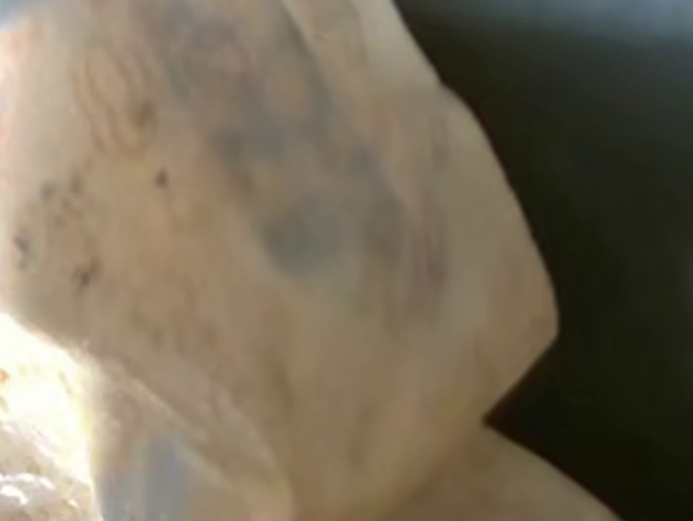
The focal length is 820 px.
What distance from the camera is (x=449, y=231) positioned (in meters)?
0.072

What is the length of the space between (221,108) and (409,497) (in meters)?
0.038

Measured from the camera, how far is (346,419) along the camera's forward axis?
0.232 ft

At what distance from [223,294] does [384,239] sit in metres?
0.015

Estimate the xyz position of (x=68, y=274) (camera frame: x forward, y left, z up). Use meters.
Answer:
(0.073, 0.024, -0.001)

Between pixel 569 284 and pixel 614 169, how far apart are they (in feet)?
0.038

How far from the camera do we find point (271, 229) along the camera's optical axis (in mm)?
72

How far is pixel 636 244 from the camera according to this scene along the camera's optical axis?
7.6cm

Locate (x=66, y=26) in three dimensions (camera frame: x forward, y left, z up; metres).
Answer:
(0.072, 0.023, 0.020)

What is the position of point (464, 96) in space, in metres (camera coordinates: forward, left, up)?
(0.074, -0.011, 0.015)

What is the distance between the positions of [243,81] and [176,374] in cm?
2.6

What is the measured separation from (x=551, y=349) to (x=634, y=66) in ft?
0.090

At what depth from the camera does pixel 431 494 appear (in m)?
0.073

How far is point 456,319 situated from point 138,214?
29 millimetres

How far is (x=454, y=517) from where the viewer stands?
0.072m

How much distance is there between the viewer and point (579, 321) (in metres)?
0.078

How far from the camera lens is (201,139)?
7.2 cm

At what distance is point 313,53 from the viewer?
0.071m
